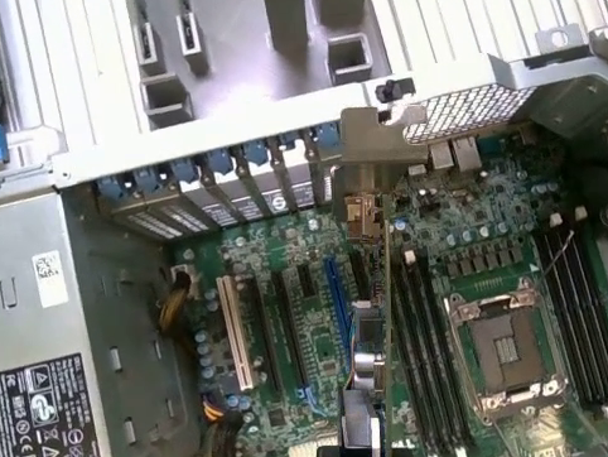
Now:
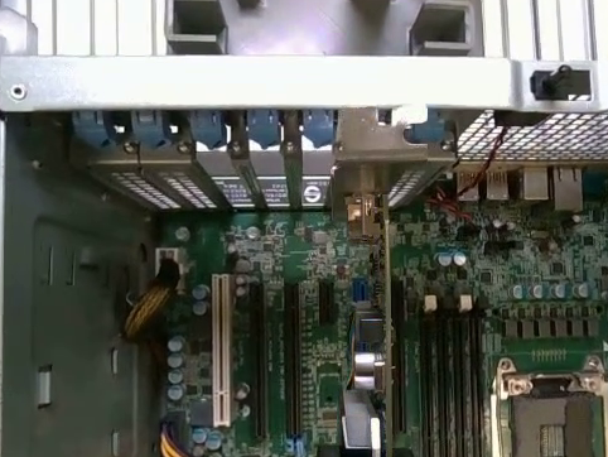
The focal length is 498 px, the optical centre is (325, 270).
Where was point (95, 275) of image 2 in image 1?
[131, 289]
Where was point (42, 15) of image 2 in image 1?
[53, 119]
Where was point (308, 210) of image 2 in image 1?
[278, 215]
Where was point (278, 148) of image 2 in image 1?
[234, 174]
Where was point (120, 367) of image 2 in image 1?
[163, 355]
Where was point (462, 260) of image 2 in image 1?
[402, 226]
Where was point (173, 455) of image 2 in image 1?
[215, 413]
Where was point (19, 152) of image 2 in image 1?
[72, 211]
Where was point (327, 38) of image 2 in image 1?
[267, 83]
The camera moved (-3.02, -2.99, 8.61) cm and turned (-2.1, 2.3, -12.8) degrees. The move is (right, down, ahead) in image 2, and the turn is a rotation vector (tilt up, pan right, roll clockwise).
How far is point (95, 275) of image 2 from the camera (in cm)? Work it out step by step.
In image 1: (131, 289)
Lens distortion: small
Corrected for the turn = (131, 289) rotated by (2.1, -2.3, 12.8) degrees = (110, 225)
Shift in y = 225 - 275 = -50 px
Pixels from centre = 225 - 270 = -45 px
Depth = (focal length × move down - pixels from centre × move ahead) / shift = (498 × (-2.99) - (-45) × 8.61) / (-50) = (-1489.02 - (-387.45)) / (-50) = -1101.57 / (-50) = 22.0 cm
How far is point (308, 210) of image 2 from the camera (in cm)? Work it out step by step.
In image 1: (278, 215)
Lens distortion: small
Corrected for the turn = (278, 215) rotated by (2.1, -2.3, 12.8) degrees = (273, 185)
Shift in x = 273 - 308 = -35 px
Pixels from centre = 273 - 325 = -52 px
Depth = (focal length × move right - pixels from centre × move ahead) / shift = (498 × (-3.02) - (-52) × 8.61) / (-35) = (-1503.96 - (-447.72)) / (-35) = -1056.24 / (-35) = 30.2 cm
